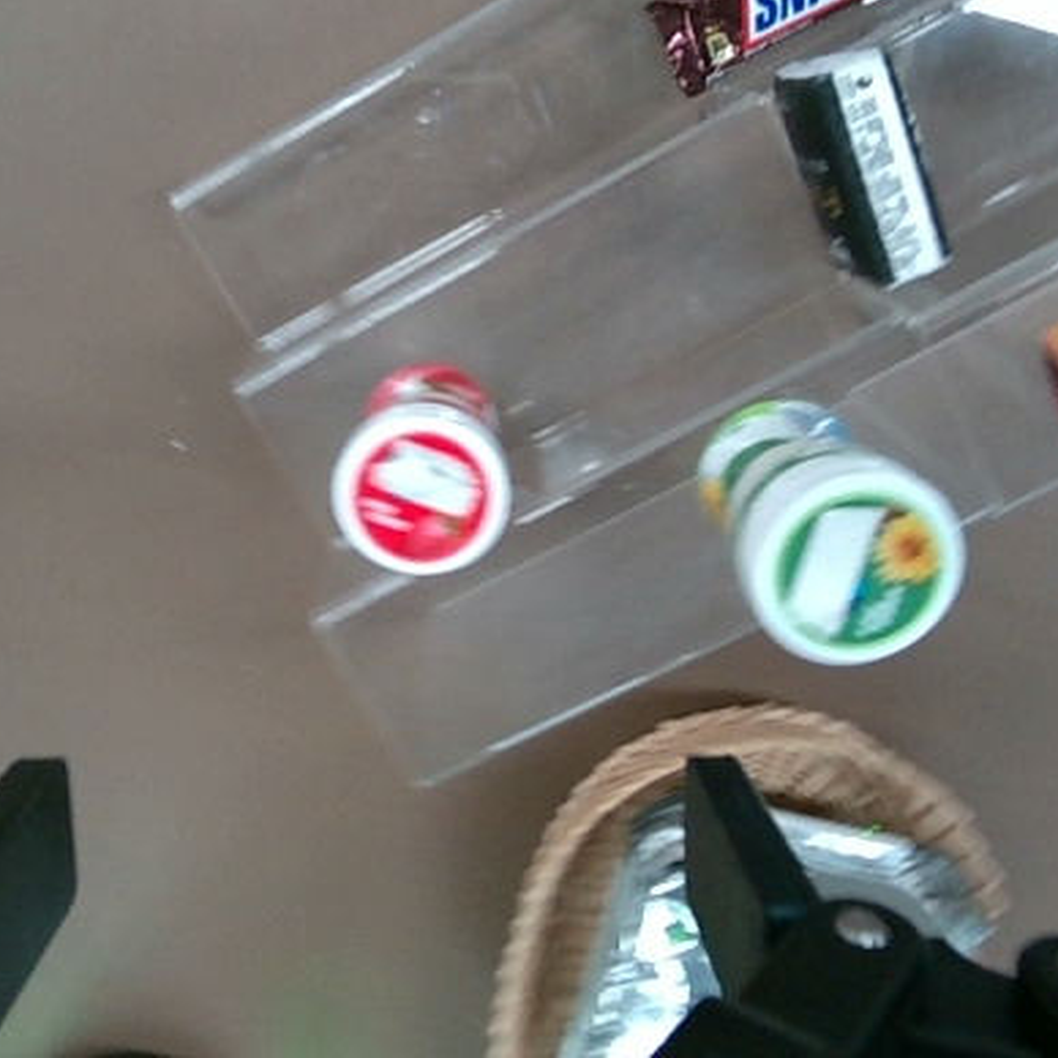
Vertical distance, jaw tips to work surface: 353 millimeters
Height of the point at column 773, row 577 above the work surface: 230 millimeters
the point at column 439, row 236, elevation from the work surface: 0 millimeters
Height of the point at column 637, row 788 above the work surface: 54 millimeters
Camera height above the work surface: 490 millimeters
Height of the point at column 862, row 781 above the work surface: 33 millimeters
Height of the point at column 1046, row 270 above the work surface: 145 millimeters
